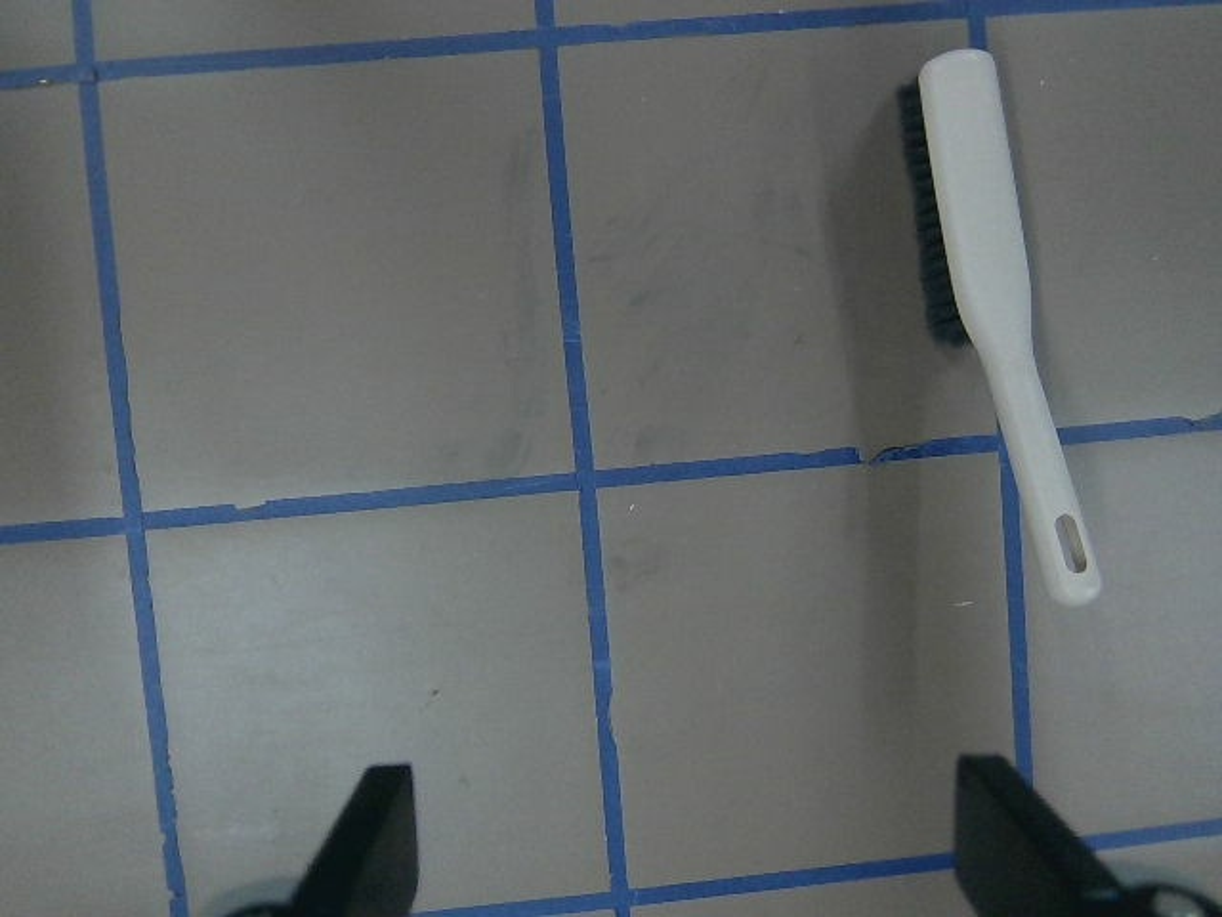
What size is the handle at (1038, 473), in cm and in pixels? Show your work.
Real size: about 12.2 cm
Edges: (1004, 361), (1079, 603)
Apparent size = sqrt((1079 - 1004)^2 + (603 - 361)^2) = 253 px
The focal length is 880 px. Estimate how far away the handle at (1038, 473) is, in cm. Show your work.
Distance from the camera = focal length * real size / apparent size = 880 * 12.2 / 253 = 42.4 cm
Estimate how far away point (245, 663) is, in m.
0.484
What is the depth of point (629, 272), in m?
0.483
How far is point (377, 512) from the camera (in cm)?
48.3
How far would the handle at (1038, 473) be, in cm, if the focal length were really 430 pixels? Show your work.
Distance from the camera = focal length * real size / apparent size = 430 * 12.2 / 253 = 20.7 cm
